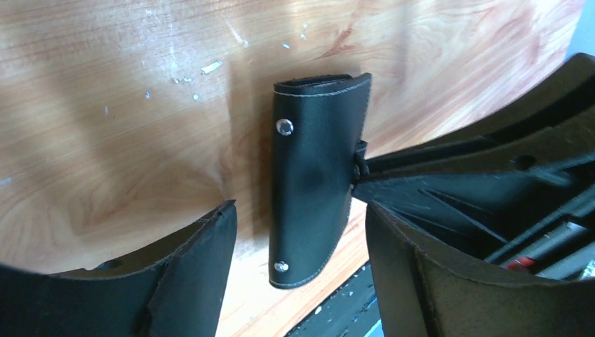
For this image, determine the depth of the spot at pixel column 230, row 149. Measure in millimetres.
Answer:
142mm.
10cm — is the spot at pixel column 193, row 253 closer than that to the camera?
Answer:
Yep.
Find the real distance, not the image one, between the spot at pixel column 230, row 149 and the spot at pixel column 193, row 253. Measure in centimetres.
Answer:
6.5cm.
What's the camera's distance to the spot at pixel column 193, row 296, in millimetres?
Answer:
88mm.
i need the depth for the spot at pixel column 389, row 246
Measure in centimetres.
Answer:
10.6cm.
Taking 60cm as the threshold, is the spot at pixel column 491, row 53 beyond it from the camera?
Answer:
Nope.
